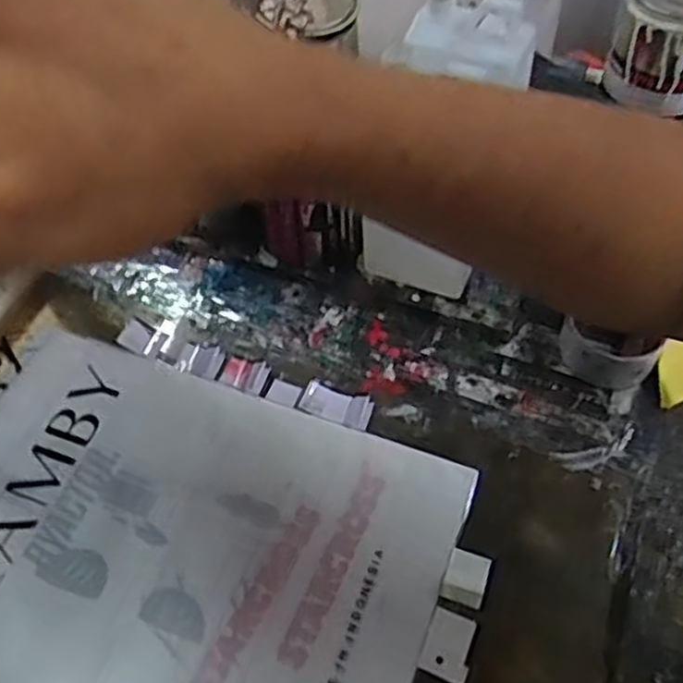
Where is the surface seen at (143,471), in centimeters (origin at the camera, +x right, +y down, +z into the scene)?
(-15.9, 10.4, 59.7)

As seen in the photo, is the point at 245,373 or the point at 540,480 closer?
the point at 540,480

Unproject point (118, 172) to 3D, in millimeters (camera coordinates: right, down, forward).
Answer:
(-52, -39, 169)

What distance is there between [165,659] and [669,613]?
13.96 inches

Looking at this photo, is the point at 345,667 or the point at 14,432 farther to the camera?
the point at 14,432

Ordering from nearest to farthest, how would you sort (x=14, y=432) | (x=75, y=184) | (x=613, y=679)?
(x=75, y=184) → (x=613, y=679) → (x=14, y=432)

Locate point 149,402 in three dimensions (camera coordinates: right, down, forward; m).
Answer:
(-0.165, 0.052, 0.635)

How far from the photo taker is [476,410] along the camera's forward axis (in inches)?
24.39

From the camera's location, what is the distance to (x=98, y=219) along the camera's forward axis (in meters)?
0.174

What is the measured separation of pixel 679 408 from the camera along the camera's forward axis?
612 millimetres

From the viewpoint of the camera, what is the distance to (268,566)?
21.79 inches

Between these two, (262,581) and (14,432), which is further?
(14,432)

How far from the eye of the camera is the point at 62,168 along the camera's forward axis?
16.3 centimetres

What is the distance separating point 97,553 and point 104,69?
0.467m

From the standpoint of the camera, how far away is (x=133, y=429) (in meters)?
0.620

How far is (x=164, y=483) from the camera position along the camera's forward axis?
590 millimetres

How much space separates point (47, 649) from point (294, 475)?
210 millimetres

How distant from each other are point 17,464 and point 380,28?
59.5 cm

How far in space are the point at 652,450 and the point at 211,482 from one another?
35.5 centimetres

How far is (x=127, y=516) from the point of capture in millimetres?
577

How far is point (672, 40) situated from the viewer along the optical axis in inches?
27.31

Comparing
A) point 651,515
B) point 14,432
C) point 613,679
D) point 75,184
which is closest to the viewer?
point 75,184

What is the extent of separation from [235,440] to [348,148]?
1.421 feet
